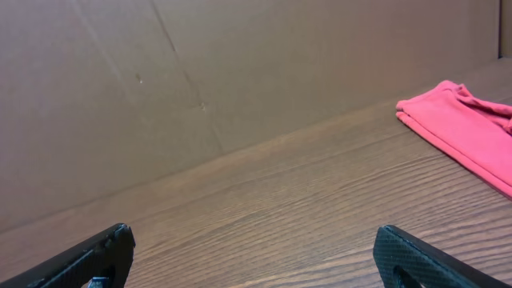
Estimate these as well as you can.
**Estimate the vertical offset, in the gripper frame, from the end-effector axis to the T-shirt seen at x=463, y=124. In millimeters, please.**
The TCP, moving up or down in the end effector's frame to center on the T-shirt seen at x=463, y=124, needs to go 64mm down.

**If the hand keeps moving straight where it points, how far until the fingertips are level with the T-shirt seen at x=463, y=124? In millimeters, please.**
Moving straight along its axis, the tool tip reaches the level of the T-shirt seen at x=463, y=124 after 293mm.

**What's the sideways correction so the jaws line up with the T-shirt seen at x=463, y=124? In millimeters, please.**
The lateral offset of the T-shirt seen at x=463, y=124 from the gripper fingertips is 313mm right.

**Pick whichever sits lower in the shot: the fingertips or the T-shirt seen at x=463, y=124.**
The fingertips are lower in the shot.

